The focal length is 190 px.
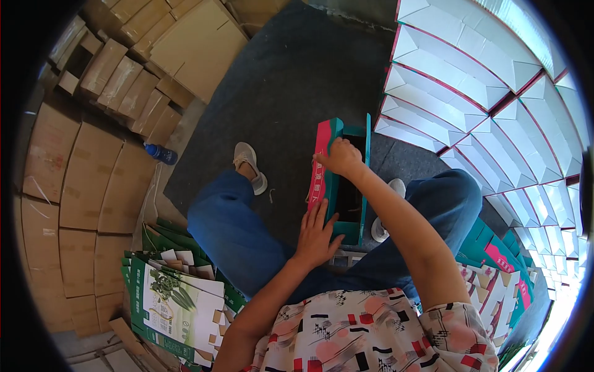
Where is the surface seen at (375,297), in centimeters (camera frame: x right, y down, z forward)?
(12.1, 17.5, 27.5)

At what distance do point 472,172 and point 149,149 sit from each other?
1484mm

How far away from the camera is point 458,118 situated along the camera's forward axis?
1.347 feet

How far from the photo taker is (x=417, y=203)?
358 millimetres

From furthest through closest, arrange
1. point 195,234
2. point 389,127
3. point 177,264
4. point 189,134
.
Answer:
point 189,134
point 389,127
point 177,264
point 195,234

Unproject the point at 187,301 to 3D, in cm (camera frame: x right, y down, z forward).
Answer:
(-45.1, 41.1, 54.7)

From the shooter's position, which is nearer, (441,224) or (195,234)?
(441,224)

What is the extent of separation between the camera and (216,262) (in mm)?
355

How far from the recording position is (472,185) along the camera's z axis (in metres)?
0.24

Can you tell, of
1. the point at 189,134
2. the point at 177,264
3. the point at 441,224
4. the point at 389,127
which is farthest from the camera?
the point at 189,134

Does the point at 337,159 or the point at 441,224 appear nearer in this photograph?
the point at 441,224

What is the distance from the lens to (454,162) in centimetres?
64.4

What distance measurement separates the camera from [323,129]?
50.6 centimetres

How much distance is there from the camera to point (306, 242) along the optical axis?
0.41 meters

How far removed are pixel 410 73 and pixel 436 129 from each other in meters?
0.29

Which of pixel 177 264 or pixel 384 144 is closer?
pixel 177 264

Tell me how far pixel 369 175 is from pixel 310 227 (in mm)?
181

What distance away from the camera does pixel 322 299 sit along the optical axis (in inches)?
11.88

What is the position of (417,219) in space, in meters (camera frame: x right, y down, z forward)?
(0.173, 0.038, 0.253)

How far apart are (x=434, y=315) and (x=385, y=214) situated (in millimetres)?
181

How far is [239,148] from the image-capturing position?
77.7 centimetres

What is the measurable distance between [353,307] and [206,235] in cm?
31.0

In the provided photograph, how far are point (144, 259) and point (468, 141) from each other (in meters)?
1.32
